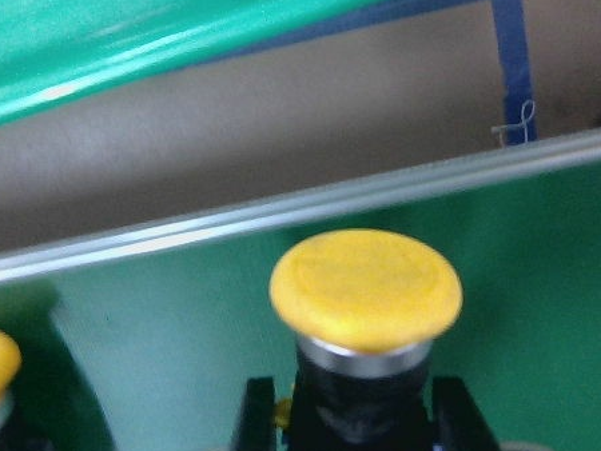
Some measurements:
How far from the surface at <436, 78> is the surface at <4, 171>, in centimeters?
16.6 cm
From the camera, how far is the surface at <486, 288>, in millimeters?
166 mm
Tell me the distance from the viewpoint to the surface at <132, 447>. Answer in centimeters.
19.2 cm
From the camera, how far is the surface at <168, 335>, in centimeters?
17.8 cm
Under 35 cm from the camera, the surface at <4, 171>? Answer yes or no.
yes
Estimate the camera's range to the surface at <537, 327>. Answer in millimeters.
169 mm
